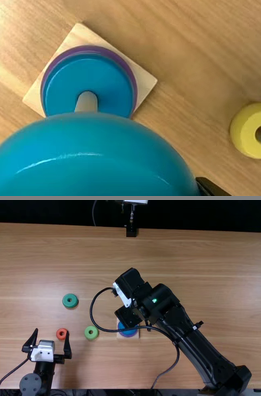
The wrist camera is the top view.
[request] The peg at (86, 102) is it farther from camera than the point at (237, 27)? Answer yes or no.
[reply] no
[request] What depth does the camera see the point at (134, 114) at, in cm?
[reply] 29.1 centimetres
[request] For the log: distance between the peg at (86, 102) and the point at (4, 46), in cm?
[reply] 11.9 centimetres
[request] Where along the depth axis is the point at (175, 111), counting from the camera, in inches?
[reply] 11.6 inches
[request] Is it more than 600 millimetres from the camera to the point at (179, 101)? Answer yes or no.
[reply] no
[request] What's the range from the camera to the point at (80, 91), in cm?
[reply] 22.1 centimetres
